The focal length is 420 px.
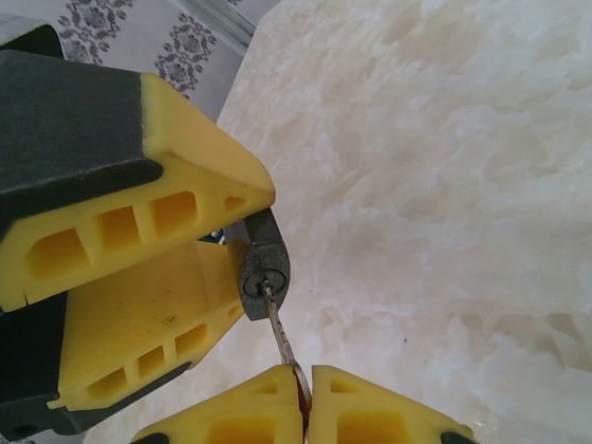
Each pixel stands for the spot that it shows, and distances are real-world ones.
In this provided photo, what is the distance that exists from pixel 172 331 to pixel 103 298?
0.022m

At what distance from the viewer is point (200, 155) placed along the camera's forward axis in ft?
0.280

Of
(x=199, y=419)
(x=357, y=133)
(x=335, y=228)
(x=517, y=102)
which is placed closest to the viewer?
(x=199, y=419)

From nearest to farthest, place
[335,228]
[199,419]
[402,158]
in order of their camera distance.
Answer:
[199,419]
[402,158]
[335,228]

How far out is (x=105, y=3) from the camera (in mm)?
610

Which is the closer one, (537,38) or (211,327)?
(211,327)

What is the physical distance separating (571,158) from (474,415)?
11.9 centimetres

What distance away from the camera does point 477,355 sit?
0.176 meters

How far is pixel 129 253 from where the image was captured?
0.277 feet

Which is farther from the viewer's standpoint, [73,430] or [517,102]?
[517,102]

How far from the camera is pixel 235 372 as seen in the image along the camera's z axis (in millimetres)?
311

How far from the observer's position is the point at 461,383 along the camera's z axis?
17.6cm

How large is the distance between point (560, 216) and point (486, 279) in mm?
41

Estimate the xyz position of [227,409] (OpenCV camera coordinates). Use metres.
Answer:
(-0.012, 0.032, 0.071)

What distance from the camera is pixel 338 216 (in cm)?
29.5

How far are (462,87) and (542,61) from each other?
1.83 inches

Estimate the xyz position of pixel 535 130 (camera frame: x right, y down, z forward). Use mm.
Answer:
(116, -44, 201)

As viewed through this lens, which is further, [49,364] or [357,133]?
[357,133]

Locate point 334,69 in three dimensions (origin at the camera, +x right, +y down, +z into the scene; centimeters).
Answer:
(3.7, -14.5, 39.6)

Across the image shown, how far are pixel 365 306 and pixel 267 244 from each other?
0.509 ft

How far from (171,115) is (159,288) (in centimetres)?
5.4

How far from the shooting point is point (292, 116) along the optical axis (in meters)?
0.426

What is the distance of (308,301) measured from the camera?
0.920 feet
